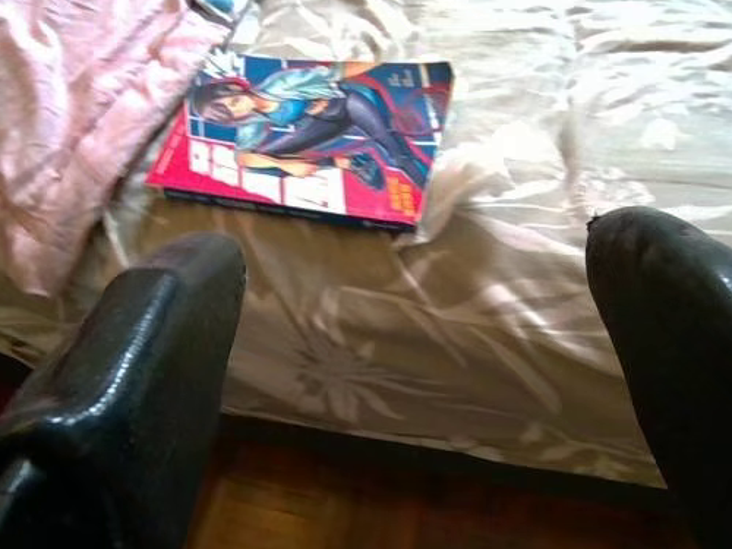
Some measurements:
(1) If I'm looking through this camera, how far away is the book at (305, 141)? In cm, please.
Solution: 46.6cm.
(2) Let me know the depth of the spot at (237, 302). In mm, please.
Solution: 99mm.
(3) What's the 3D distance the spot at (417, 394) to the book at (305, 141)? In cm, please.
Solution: 22.3cm.
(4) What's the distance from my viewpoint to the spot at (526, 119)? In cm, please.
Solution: 47.4cm.
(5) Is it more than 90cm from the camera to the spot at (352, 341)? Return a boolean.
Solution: False
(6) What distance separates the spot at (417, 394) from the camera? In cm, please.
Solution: 47.7cm.
